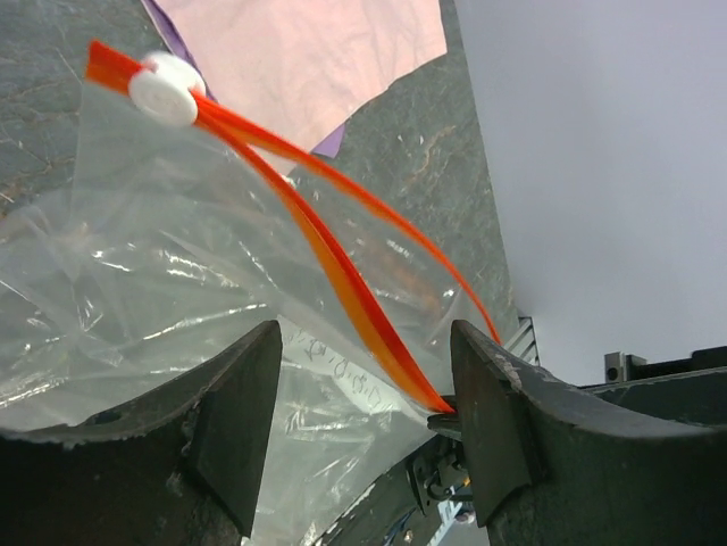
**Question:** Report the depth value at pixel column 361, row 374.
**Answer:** 42.6 centimeters

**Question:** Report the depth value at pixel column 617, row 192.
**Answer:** 62.9 centimeters

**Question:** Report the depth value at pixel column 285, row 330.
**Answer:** 36.1 centimeters

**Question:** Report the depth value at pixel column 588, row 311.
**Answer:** 70.1 centimeters

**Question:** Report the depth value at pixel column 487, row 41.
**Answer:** 67.3 centimeters

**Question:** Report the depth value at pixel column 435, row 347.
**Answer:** 53.2 centimeters

